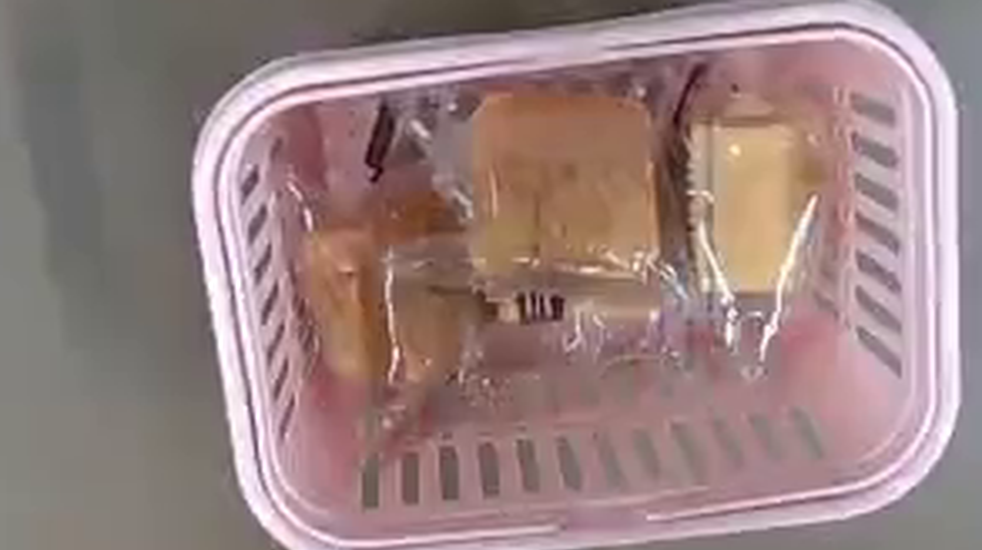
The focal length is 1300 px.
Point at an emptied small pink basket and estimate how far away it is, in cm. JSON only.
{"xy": [631, 457], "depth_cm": 53.4}
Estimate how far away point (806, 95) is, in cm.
54.6
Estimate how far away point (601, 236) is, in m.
0.529
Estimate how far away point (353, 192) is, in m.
0.589
